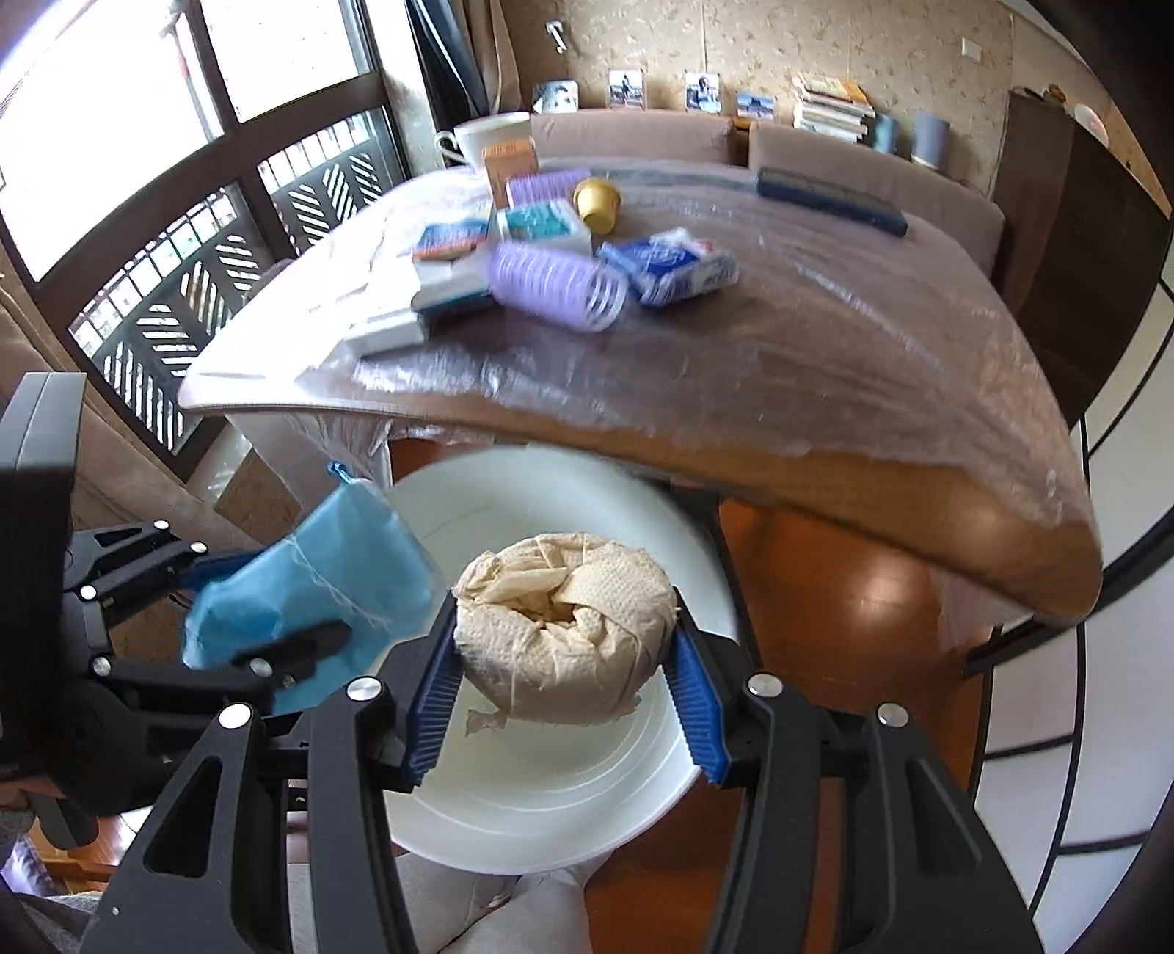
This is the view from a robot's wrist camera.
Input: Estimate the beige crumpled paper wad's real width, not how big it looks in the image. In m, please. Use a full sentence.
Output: The beige crumpled paper wad has a width of 0.049 metres.
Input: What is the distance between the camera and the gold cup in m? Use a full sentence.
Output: The gold cup is at a depth of 0.289 metres.
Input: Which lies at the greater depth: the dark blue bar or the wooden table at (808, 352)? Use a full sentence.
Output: Checking the dark blue bar against the wooden table, the farther from the camera turns out to be the dark blue bar.
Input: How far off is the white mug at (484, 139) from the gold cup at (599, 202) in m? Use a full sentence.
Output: Going straight from the gold cup to the white mug covers 0.206 metres.
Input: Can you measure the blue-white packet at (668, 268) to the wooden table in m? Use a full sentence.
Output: The distance from the blue-white packet to the wooden table is 0.088 metres.
